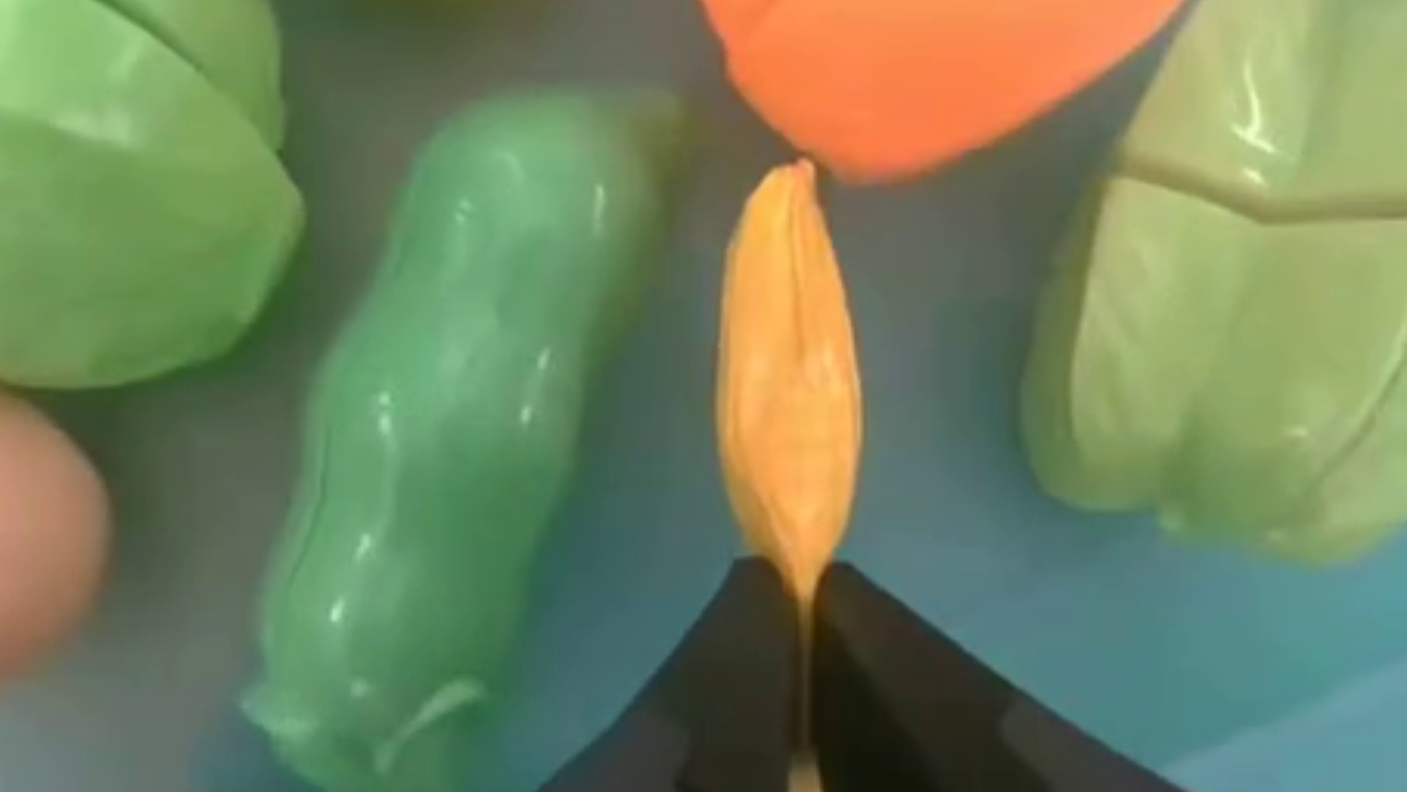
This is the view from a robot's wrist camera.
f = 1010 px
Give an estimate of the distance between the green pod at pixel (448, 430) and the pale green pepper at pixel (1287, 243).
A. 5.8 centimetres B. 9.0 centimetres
B. 9.0 centimetres

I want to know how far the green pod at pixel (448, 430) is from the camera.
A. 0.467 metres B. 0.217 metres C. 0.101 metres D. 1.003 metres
C. 0.101 metres

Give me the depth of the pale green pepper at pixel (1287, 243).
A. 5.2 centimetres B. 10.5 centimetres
B. 10.5 centimetres

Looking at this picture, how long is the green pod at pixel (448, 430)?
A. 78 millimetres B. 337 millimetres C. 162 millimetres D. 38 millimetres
A. 78 millimetres

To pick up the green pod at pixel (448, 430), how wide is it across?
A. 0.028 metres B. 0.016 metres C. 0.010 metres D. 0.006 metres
A. 0.028 metres

